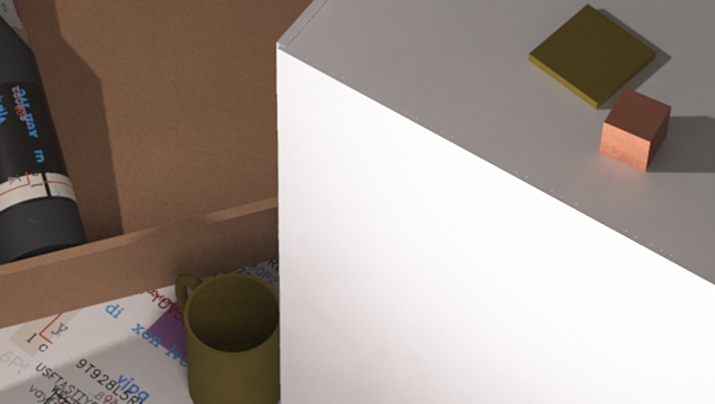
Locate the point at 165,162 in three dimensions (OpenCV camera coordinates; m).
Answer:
(-0.163, -0.033, 2.498)

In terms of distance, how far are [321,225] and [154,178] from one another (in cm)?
62.1

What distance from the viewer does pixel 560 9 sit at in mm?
1789

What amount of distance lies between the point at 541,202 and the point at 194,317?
2.157 feet

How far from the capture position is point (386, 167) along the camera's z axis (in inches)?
70.48

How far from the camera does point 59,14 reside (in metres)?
2.59

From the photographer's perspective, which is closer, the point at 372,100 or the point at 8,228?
the point at 372,100

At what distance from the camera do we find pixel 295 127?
1.82 m

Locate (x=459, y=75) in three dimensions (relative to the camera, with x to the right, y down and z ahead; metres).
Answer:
(0.061, -0.076, 1.758)

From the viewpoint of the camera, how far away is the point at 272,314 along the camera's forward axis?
232.6cm

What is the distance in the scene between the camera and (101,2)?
2599 millimetres

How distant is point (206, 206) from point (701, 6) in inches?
30.26

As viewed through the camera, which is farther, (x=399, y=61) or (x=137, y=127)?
(x=137, y=127)

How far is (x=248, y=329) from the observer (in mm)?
2372

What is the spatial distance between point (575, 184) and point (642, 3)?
5.69 inches

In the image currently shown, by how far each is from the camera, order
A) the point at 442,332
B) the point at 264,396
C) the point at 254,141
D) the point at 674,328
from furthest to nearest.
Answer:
the point at 254,141 > the point at 264,396 > the point at 442,332 > the point at 674,328

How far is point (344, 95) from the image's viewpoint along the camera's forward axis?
5.777 feet

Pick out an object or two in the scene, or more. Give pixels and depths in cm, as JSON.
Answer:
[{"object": "mug", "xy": [231, 328], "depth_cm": 237.3}, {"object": "cube", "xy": [635, 129], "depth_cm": 170.0}]
